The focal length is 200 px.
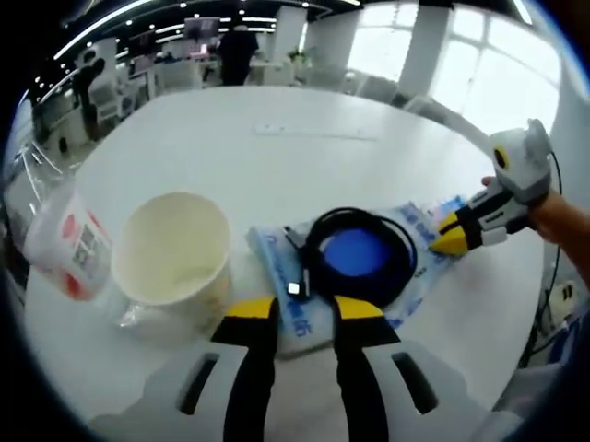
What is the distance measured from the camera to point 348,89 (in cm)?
203.8

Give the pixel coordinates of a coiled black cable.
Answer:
(319, 230)

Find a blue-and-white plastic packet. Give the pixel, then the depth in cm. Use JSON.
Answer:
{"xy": [290, 318], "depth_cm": 12.4}

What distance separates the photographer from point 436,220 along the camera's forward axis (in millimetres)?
242

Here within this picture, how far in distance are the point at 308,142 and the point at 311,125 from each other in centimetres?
10.0

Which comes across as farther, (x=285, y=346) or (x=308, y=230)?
(x=308, y=230)

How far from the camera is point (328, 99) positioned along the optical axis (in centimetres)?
69.8

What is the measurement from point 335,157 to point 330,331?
0.280 metres

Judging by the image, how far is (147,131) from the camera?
329 mm

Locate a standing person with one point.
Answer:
[238, 51]

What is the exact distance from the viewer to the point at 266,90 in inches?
27.02

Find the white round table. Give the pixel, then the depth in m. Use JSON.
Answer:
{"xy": [277, 147], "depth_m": 0.318}

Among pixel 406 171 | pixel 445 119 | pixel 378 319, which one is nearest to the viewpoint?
pixel 378 319

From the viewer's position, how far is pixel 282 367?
0.356 feet

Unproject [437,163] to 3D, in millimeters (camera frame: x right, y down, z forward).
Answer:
(382, -150, 445)

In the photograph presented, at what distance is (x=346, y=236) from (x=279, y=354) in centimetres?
12.5

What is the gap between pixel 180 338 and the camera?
10.5 centimetres

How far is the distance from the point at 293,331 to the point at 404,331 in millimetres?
103

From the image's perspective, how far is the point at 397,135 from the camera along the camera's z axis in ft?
1.723

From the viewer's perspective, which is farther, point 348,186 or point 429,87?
point 429,87

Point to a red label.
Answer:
(69,244)

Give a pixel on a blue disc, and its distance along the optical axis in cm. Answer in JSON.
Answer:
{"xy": [358, 253], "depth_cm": 17.8}

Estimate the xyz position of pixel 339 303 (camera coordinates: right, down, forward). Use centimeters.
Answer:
(2.0, 4.8, 9.9)
